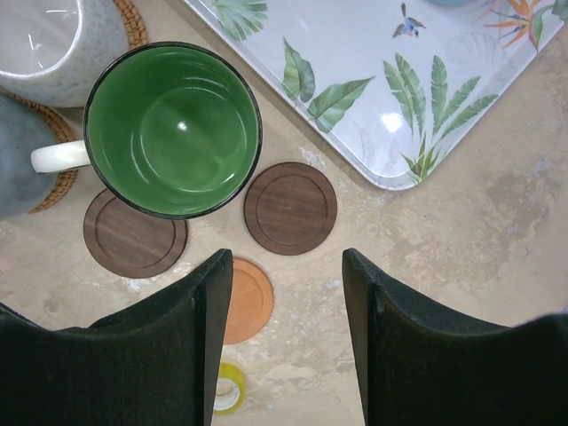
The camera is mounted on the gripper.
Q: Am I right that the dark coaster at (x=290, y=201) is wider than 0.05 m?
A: yes
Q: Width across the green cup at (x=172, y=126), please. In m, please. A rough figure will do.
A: Probably around 0.10 m.
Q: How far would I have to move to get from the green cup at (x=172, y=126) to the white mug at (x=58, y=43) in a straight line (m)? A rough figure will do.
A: Around 0.11 m, point to point.
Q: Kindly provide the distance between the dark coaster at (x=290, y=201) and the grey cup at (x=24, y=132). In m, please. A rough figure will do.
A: My estimate is 0.21 m.
